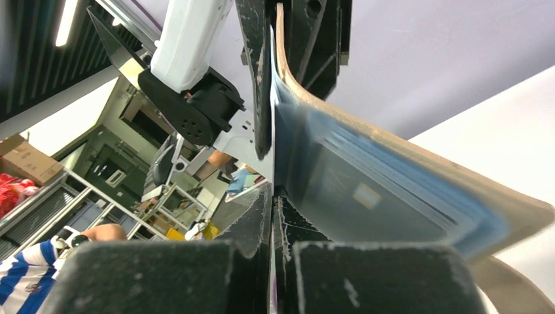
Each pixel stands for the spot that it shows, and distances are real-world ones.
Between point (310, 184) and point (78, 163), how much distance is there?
529.8 centimetres

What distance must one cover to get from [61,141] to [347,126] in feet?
17.59

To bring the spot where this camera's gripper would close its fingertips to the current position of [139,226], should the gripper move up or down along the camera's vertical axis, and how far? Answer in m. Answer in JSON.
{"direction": "down", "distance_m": 0.807}

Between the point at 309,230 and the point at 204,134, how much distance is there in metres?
0.35

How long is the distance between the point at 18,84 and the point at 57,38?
69.9cm

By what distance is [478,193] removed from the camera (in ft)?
0.28

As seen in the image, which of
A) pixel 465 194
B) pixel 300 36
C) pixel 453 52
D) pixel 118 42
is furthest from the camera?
pixel 118 42

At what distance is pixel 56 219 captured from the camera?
291.4cm

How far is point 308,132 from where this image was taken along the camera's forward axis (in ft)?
0.37

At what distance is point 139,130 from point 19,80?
73.34 inches

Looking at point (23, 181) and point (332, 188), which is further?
point (23, 181)

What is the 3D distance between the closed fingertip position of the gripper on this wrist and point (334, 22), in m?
0.10

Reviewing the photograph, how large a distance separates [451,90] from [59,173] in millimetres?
3759

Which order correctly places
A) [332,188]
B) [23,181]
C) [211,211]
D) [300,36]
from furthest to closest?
1. [211,211]
2. [23,181]
3. [300,36]
4. [332,188]

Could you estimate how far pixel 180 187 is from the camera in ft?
14.75

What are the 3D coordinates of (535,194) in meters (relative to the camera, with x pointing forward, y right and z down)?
(0.364, 0.337, 0.048)

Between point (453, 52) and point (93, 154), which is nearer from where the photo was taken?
point (453, 52)

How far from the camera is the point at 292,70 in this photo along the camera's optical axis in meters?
0.15

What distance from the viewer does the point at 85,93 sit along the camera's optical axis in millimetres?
3916

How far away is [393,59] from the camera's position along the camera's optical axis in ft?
1.96

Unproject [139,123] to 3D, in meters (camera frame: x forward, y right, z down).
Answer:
(4.788, -2.317, -0.579)

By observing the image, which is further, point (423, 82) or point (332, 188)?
point (423, 82)

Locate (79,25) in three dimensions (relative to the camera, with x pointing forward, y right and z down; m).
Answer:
(3.145, -2.206, -1.492)

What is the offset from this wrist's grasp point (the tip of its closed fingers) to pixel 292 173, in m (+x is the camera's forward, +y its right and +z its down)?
(-0.010, 0.010, -0.009)

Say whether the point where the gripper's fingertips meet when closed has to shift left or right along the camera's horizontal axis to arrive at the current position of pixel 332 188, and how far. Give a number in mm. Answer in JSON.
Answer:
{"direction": "right", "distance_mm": 27}

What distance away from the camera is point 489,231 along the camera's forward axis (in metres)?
0.09

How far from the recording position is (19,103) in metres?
3.27
